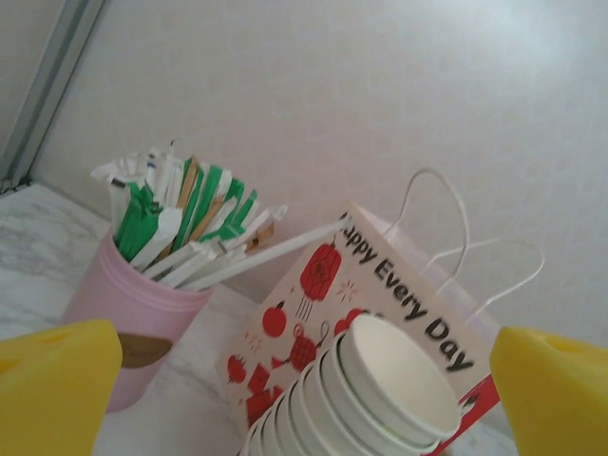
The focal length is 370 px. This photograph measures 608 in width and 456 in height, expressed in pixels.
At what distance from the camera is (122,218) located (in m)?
0.272

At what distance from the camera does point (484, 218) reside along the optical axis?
2.038 ft

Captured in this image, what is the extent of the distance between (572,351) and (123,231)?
0.275 metres

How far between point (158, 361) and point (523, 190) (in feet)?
1.932

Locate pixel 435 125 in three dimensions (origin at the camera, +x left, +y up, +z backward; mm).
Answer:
(-201, 152, -560)

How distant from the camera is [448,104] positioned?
54.8 centimetres

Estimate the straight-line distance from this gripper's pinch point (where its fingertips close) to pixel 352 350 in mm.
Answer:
137

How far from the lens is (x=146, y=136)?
1.838ft

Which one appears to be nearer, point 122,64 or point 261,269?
point 122,64

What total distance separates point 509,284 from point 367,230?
0.456 m

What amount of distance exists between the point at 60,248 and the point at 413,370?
1.460ft

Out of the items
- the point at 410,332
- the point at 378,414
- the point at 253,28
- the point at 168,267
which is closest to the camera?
the point at 378,414

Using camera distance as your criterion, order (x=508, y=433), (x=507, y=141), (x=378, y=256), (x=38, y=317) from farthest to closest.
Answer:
1. (x=508, y=433)
2. (x=507, y=141)
3. (x=38, y=317)
4. (x=378, y=256)

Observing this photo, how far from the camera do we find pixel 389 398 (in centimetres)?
19.8

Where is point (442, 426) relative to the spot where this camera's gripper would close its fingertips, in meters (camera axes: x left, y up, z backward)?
(-0.080, -0.086, -0.119)

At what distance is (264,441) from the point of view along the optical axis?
251mm

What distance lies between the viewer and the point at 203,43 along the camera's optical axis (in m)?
0.513

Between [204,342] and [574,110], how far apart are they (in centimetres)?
63.2

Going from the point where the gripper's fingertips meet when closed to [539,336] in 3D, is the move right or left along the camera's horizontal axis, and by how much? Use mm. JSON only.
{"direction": "right", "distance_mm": 52}

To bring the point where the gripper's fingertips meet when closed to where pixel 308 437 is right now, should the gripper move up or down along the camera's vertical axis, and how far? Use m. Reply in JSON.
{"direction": "down", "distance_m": 0.101}

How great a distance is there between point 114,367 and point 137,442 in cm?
30.5

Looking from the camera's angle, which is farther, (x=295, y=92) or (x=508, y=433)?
(x=508, y=433)

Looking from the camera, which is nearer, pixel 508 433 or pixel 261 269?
pixel 261 269

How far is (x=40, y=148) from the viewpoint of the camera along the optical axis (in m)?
0.560

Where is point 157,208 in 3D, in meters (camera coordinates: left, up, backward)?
(0.101, 0.012, -0.259)

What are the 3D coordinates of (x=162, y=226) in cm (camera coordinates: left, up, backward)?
(9.4, 0.0, -24.9)

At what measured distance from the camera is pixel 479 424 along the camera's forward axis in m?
0.765
